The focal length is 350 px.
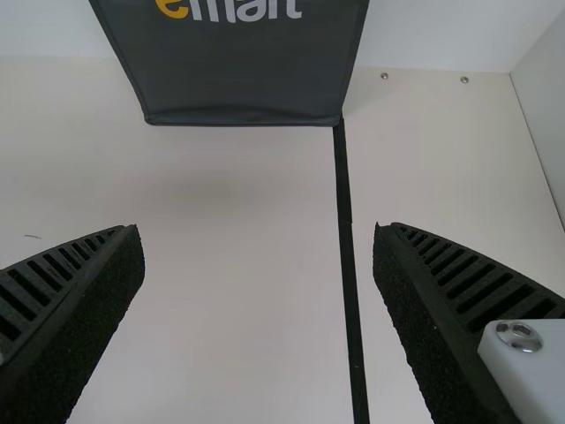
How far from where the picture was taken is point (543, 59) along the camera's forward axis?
0.532 metres

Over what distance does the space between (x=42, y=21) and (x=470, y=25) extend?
650 millimetres

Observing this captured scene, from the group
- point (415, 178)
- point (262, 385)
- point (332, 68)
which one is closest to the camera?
point (262, 385)

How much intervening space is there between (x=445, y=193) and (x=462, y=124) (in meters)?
0.137

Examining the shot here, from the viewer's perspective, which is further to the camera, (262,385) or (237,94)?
(237,94)

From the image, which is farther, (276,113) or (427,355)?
(276,113)

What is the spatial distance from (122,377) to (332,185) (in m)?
0.350

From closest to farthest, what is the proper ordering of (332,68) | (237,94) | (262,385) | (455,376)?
(455,376)
(262,385)
(332,68)
(237,94)

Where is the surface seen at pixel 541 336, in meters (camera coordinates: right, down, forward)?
(0.045, 0.022, 0.060)

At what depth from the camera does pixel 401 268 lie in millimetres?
91

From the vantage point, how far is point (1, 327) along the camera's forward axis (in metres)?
0.070

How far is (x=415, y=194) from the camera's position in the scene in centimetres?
49.4

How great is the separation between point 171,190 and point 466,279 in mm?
446

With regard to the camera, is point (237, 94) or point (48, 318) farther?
point (237, 94)

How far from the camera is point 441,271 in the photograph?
87mm

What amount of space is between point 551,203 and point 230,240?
18.31 inches

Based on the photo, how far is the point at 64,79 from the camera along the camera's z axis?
1.821 ft

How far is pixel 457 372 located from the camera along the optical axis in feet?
0.208

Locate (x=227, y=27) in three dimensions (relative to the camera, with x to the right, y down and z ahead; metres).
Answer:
(-0.060, -0.197, 0.368)

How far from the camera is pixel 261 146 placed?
516mm

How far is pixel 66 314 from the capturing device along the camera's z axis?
0.073 meters

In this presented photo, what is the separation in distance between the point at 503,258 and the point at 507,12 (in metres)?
0.361

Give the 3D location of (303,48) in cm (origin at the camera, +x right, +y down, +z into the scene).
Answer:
(2.3, -19.0, 40.2)
